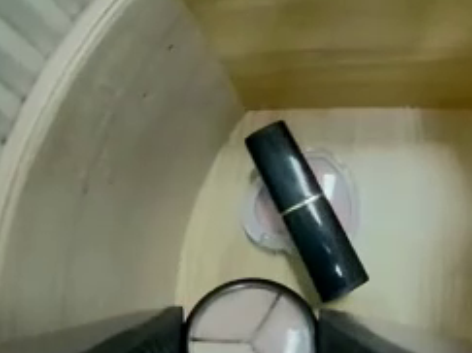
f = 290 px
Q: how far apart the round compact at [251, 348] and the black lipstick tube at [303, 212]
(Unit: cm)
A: About 5.6cm
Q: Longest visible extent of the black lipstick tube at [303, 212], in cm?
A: About 8.0cm
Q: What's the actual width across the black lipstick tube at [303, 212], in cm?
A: About 2.0cm
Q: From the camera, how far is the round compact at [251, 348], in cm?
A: About 9.1cm
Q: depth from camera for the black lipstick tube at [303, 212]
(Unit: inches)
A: About 4.7in
